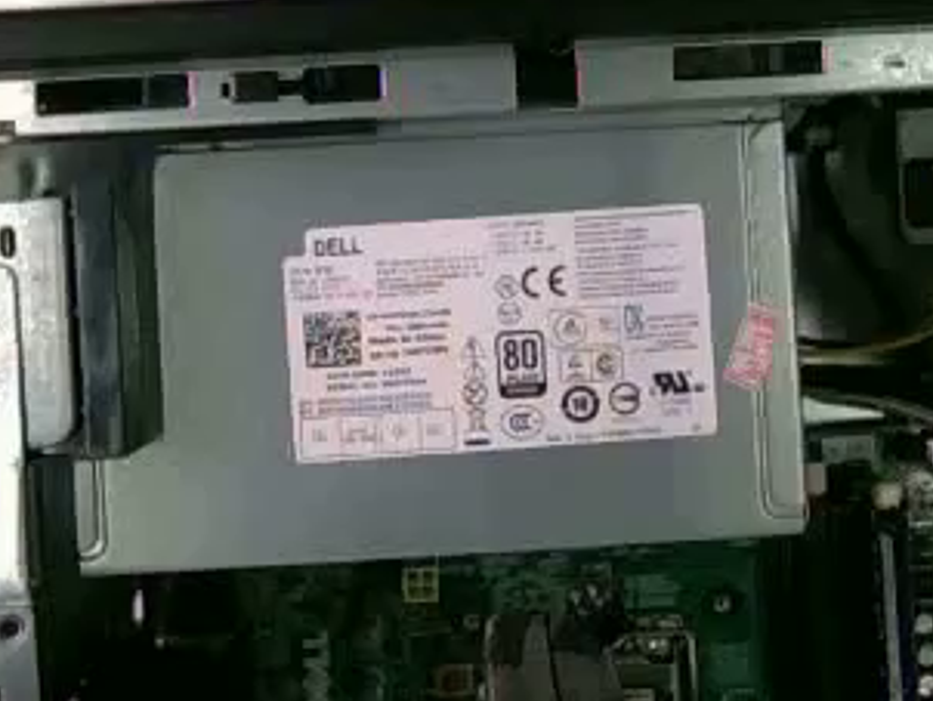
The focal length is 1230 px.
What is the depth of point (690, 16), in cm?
21.6
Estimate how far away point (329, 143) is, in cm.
22.4
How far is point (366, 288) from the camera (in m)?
0.224
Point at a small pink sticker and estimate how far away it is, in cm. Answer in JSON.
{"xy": [755, 347], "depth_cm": 22.5}
